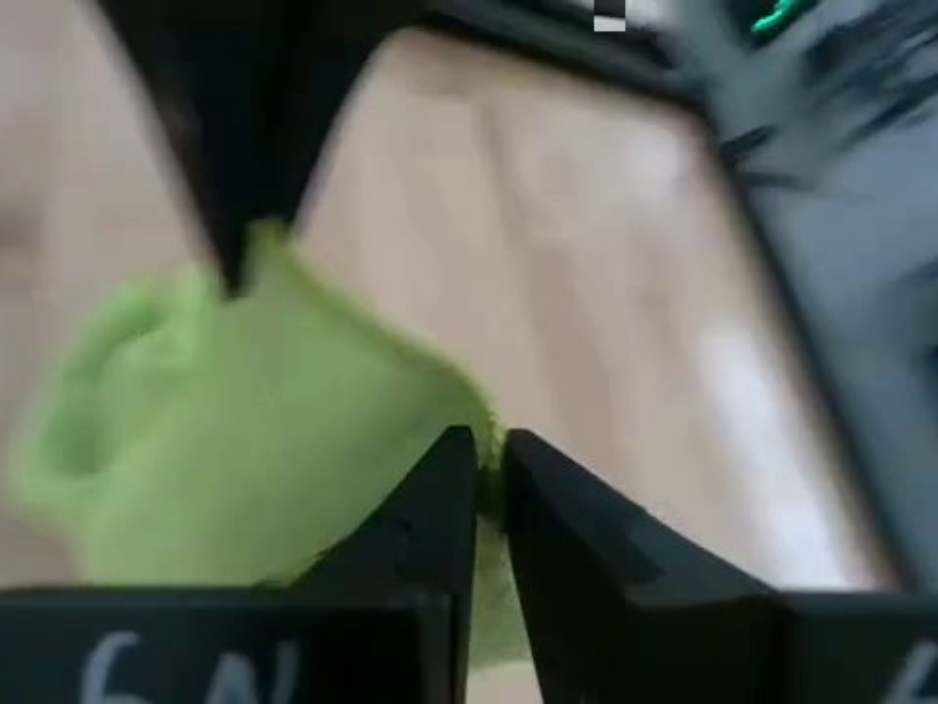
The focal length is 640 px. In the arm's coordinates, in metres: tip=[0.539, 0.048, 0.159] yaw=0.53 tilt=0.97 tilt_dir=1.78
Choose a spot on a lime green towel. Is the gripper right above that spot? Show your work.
Lime green towel: at (235, 419)
Going straight down, the gripper lands at: (278, 603)
Offset right in the image ≈ -0.039 m
Offset up in the image ≈ 0.021 m
Image right, in the arm's axes = (cos(yaw), sin(yaw)) = (cos(0.53), sin(0.53)) = (0.863, 0.506)
Image up, in the arm's axes = (-sin(yaw), cos(yaw)) = (-0.506, 0.863)
Move = offset right × image right + offset up × image up = -0.039 × (0.863, 0.506) + 0.021 × (-0.506, 0.863) = (-0.044, -0.002) m
Goal = tip + move = (0.539, 0.048) + (-0.044, -0.002) = (0.495, 0.046) m
Distance to move = √((-0.044)² + (-0.002)²) = 0.044 m
Lined up (within 0.02 m)? 0.044 ≥ 0.02, so no
